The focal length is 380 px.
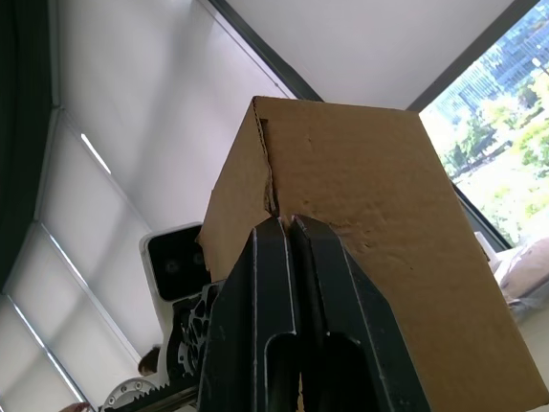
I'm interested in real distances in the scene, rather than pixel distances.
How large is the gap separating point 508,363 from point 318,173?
0.253 feet

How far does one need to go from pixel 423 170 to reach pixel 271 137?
58mm

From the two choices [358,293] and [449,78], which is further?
[449,78]

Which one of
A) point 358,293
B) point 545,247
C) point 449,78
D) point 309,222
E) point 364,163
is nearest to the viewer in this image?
point 358,293

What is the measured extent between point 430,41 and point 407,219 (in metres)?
0.842

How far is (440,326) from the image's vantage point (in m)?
0.107

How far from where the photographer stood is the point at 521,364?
109 mm

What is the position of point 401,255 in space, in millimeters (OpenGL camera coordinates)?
(38, -15, -113)

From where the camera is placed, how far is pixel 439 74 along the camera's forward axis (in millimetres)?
835

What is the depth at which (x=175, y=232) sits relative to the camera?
0.228 m

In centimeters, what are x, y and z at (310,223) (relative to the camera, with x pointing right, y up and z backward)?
(0.9, -0.4, -9.2)

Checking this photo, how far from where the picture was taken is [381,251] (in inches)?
4.39

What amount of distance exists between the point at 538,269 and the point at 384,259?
43.2cm

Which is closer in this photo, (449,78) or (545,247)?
(545,247)

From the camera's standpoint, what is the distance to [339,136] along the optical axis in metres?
0.126

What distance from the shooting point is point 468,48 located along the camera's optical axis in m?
0.780

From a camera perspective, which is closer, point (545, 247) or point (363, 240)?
point (363, 240)

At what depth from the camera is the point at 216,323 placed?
6.5cm

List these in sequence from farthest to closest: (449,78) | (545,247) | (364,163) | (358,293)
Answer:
(449,78) > (545,247) > (364,163) > (358,293)

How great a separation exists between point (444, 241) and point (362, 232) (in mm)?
30

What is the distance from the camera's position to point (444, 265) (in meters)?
0.117

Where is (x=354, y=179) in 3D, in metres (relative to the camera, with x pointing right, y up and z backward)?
(0.025, 0.008, -0.119)

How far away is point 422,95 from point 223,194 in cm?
84.6
